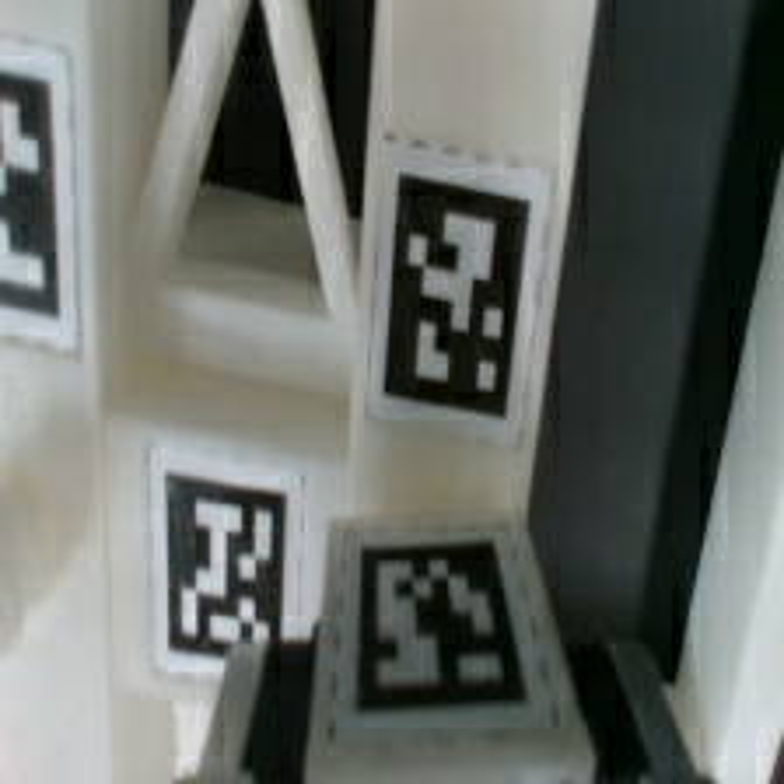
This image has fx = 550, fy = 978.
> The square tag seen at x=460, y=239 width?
2.2 cm.
